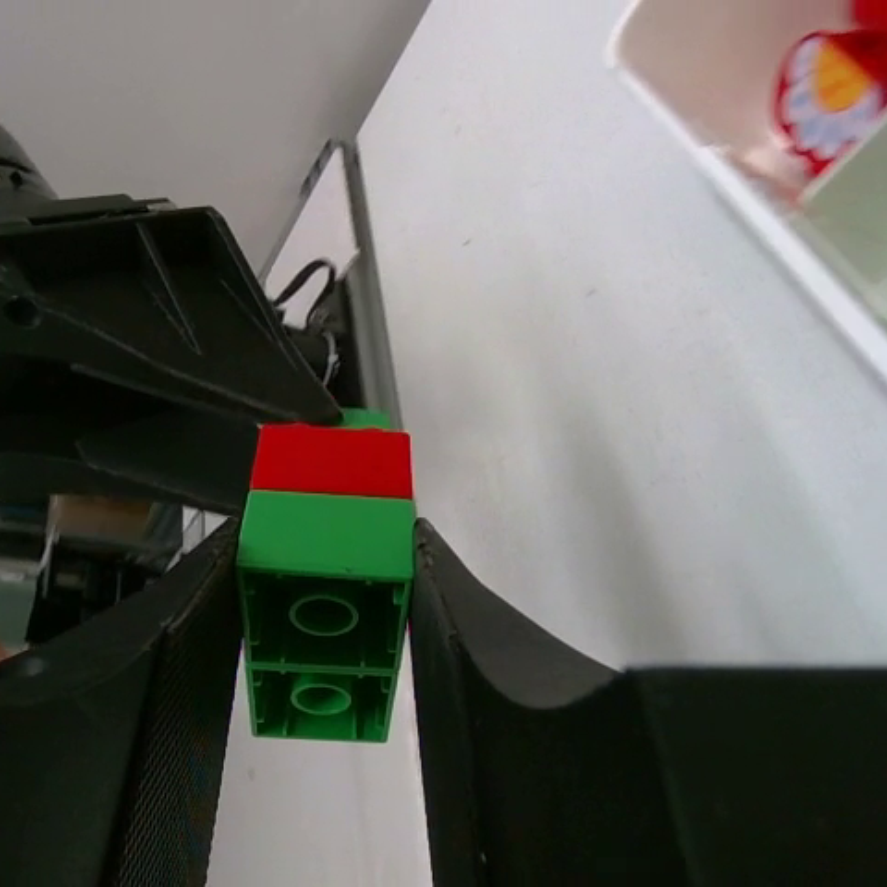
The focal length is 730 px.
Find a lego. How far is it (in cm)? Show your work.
Location: (300, 457)
Edge pixels: (255, 455), (410, 465)
Size in pixels = √((410 - 255)² + (465 - 455)²) = 155 px
True size ≈ 3.1 cm
Distance = focal length · true size / size in pixels = 730 · 3.1 / 155 = 14.6 cm
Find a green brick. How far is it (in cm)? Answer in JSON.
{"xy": [326, 562], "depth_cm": 12.7}
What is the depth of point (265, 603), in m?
0.144
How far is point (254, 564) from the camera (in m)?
0.126
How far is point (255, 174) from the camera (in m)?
0.907
